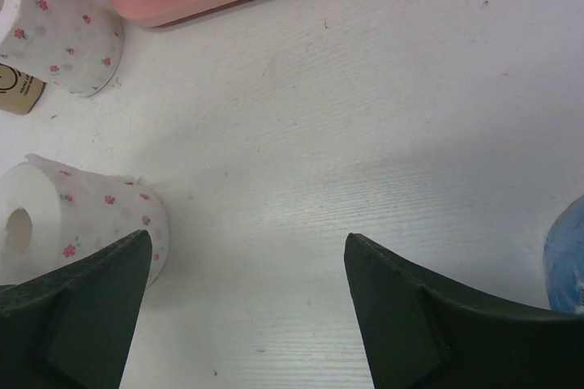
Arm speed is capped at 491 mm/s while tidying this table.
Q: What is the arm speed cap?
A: 491 mm/s
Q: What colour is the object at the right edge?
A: The object at the right edge is blue.
Q: lateral offset of the spot located at [573, 259] from the end effector's fingertips. I need it in centimeters.
A: 13.1 cm to the right
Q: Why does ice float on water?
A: Ice floats because it is less dense than liquid water.
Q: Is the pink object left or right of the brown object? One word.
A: Right
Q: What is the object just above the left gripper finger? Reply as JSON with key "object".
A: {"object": "patterned paper roll"}
